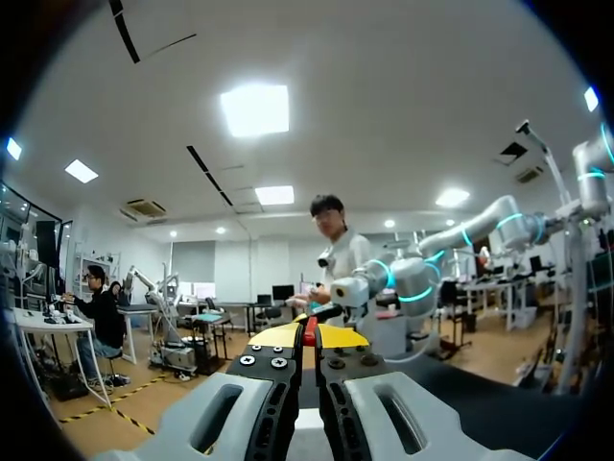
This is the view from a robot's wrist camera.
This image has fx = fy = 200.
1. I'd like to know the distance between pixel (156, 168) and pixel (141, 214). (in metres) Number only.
1.955
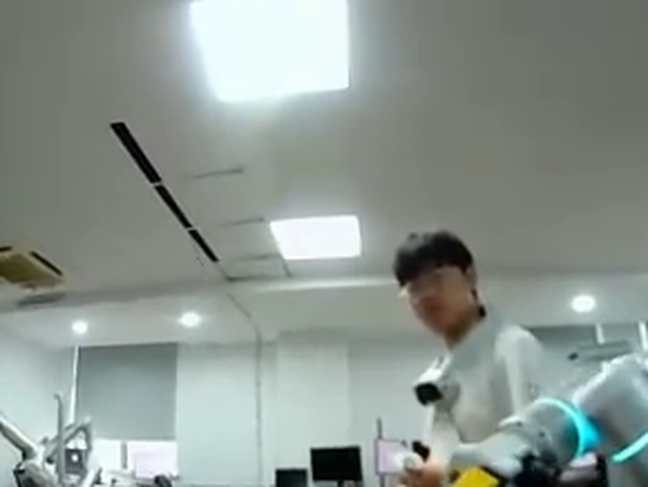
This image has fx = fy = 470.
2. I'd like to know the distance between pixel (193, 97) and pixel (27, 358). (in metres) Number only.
4.613
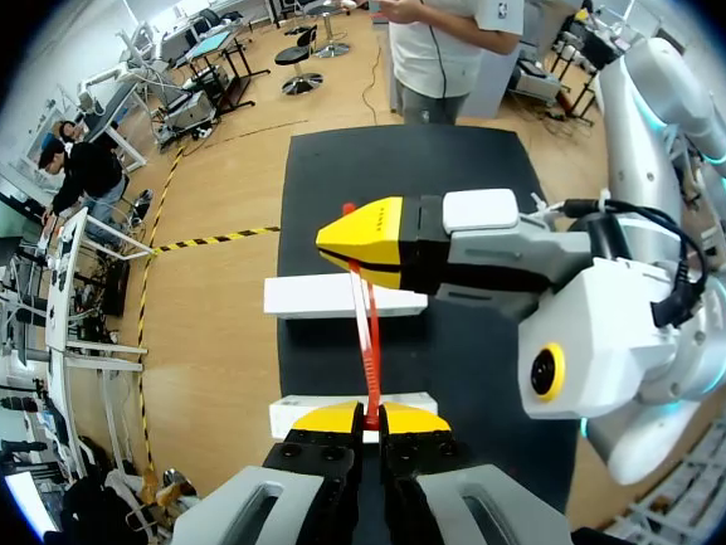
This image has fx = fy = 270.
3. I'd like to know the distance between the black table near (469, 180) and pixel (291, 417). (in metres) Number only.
0.652
